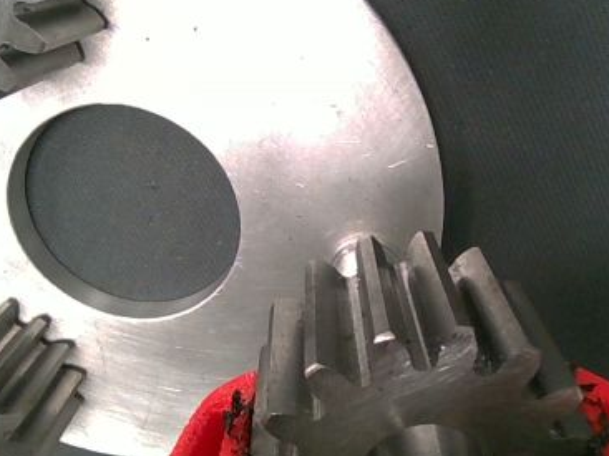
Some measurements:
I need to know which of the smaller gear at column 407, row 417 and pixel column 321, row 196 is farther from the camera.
It's pixel column 321, row 196.
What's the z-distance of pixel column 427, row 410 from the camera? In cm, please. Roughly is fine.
Its depth is about 7 cm.
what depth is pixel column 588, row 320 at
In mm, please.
It's roughly 153 mm from the lens.
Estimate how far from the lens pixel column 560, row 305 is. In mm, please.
Close to 153 mm.
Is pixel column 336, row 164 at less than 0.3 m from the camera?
yes
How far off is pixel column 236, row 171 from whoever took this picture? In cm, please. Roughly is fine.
14 cm from the camera.
